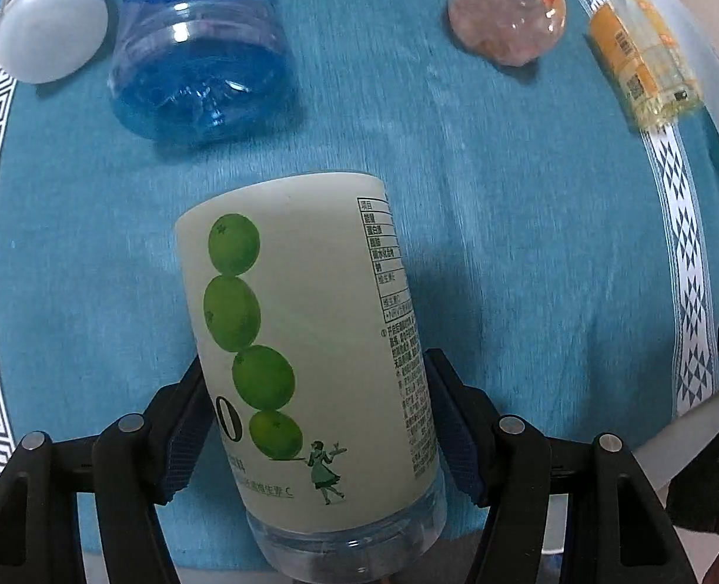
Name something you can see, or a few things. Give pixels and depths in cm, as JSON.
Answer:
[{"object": "green cup", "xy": [304, 347], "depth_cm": 7.3}]

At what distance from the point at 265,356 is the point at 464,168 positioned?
0.392 feet

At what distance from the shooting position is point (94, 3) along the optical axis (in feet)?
0.29

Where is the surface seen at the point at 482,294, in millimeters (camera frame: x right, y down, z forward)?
(52, 2, 147)

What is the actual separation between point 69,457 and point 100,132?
0.14 meters

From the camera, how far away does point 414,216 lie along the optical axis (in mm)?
143

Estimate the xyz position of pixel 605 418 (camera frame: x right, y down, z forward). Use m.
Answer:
(0.137, 0.072, 0.158)

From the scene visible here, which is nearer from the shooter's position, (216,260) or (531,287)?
(216,260)

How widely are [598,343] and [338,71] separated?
0.18 m

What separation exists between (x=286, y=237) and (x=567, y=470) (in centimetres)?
8.4

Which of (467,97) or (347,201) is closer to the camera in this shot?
(347,201)

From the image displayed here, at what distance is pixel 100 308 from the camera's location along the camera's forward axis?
121 millimetres

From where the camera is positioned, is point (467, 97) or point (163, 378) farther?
point (467, 97)

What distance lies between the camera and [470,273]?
146 millimetres

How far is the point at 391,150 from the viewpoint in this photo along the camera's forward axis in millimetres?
142

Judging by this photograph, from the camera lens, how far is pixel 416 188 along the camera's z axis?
144 millimetres

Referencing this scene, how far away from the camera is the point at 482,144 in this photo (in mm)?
150

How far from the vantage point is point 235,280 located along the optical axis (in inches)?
2.90
